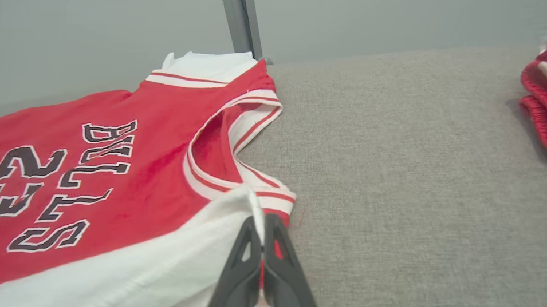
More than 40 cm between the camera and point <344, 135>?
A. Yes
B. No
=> B
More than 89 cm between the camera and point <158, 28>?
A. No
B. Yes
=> A
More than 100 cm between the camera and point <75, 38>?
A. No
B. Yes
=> A
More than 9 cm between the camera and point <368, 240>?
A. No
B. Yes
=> B
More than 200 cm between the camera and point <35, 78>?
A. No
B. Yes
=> A
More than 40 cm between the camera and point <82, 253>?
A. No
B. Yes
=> A
